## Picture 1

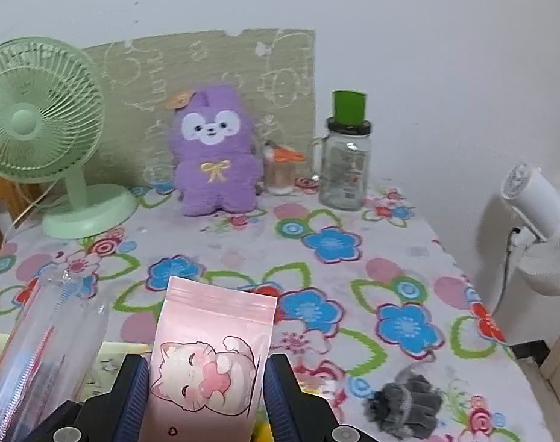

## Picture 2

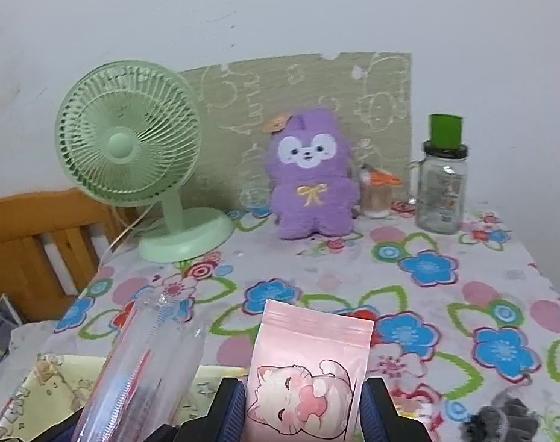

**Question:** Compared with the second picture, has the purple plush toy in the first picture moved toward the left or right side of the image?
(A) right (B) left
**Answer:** B

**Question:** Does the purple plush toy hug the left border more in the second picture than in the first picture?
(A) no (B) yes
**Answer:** A

